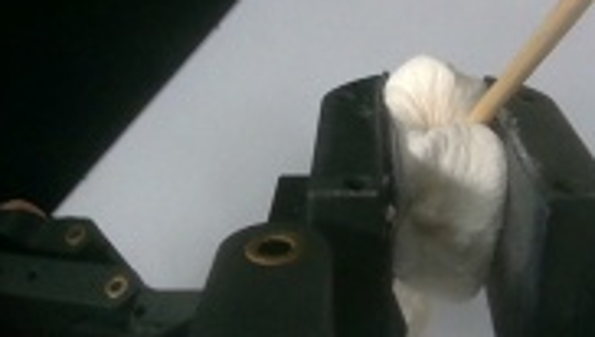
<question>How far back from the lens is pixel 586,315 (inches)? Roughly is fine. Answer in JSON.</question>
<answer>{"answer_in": 3}</answer>
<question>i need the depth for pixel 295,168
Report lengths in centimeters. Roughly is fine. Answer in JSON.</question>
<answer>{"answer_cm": 33}</answer>
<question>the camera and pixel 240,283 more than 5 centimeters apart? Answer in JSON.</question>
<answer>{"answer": true}</answer>
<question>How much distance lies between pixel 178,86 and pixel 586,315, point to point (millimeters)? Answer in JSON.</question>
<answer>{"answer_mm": 384}</answer>
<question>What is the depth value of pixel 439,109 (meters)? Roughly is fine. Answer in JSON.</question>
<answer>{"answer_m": 0.10}</answer>
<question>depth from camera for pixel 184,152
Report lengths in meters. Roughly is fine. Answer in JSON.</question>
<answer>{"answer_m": 0.40}</answer>
